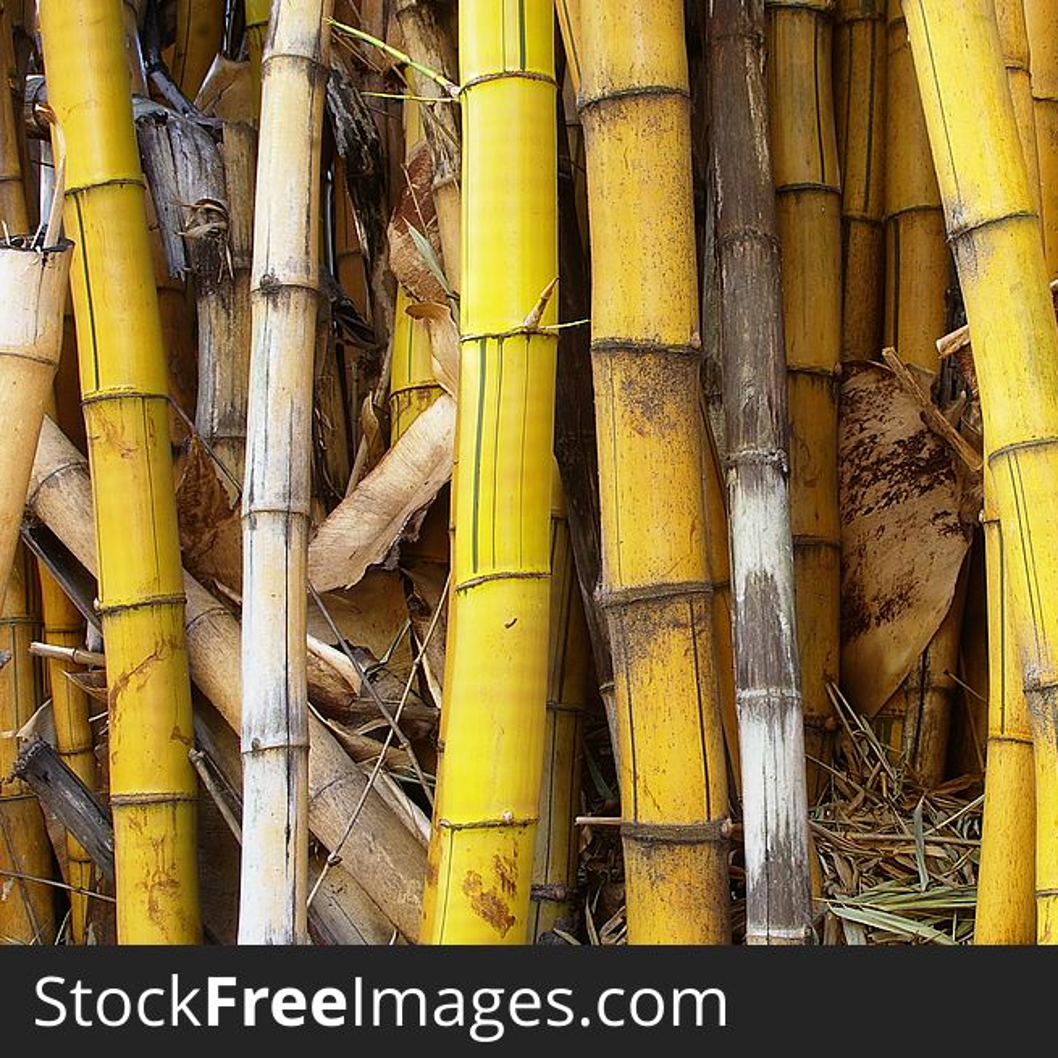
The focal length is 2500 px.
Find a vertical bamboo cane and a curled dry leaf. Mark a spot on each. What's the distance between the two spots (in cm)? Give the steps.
Vertical bamboo cane: at (561, 737), depth ≈ 217.2 cm
Curled dry leaf: at (892, 530), depth ≈ 221.0 cm
Difference across the image ≈ 34.1 cm
Depth difference = 221.0 − 217.2 = 3.8 cm
Total distance = √(difference across the image² + depth difference²) = √(34.1² + 3.8²) = 34.3 cm
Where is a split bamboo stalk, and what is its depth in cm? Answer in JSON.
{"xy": [223, 682], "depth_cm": 218.3}
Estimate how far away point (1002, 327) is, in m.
1.84
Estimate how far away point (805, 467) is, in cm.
219.1
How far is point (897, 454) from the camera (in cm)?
221.8
